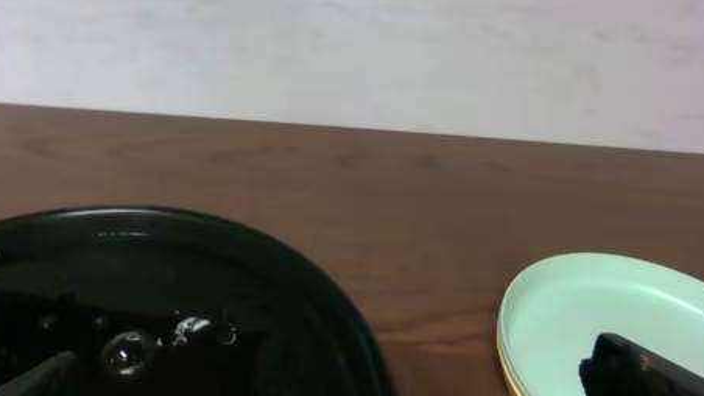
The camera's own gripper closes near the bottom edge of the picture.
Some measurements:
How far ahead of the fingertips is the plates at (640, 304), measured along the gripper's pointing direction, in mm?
214mm.
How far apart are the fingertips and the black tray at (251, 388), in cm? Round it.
21cm.
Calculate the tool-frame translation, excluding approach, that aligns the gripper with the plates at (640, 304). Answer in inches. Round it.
9in right, then 5in down.
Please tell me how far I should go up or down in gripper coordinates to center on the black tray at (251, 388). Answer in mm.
146mm down.
